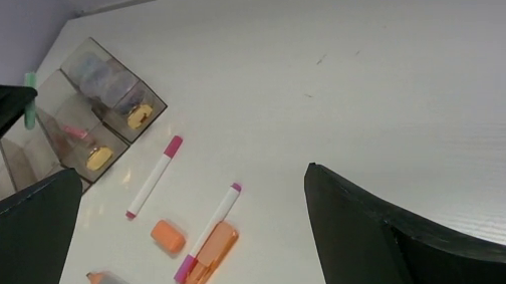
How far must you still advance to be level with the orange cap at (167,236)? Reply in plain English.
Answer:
The orange cap at (167,236): 10.8 cm.
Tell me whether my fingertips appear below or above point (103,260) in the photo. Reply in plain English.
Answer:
In the photo, the fingertips are above point (103,260).
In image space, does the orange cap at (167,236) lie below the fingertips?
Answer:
Yes.
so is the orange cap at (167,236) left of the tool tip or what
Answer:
Yes
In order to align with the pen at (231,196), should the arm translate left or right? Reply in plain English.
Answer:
From what I can see, right.
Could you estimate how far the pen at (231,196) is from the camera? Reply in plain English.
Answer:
I'd say 44.3 cm.
